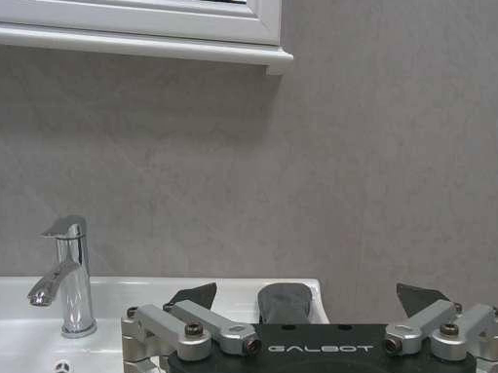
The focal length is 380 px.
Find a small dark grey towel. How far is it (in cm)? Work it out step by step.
Pixel: (284, 302)
Edges: (258, 303), (310, 303)
Size in pixels = 310 - 258 = 52 px
Actual size: about 8.5 cm
Distance from the camera = focal length * actual size / size in pixels = 380 * 8.5 / 52 = 62.1 cm
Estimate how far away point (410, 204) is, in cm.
70.3
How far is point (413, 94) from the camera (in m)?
0.66
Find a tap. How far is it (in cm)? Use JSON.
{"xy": [82, 319], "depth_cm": 58.6}
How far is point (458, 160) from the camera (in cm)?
69.7
